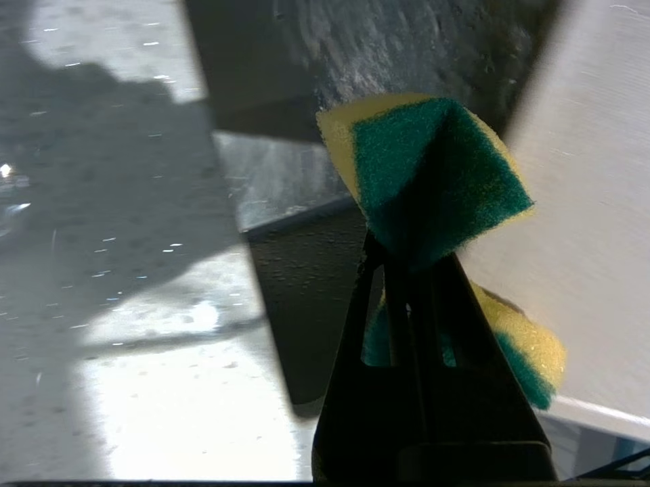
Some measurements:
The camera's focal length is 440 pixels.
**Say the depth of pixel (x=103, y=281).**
about 158 millimeters

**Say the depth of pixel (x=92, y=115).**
about 139 millimeters

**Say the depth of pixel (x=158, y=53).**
about 141 millimeters

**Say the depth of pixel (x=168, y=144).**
about 151 millimeters

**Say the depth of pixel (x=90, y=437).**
about 177 millimeters

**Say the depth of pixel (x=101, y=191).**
about 148 millimeters

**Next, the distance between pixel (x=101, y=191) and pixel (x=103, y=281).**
about 32 millimeters

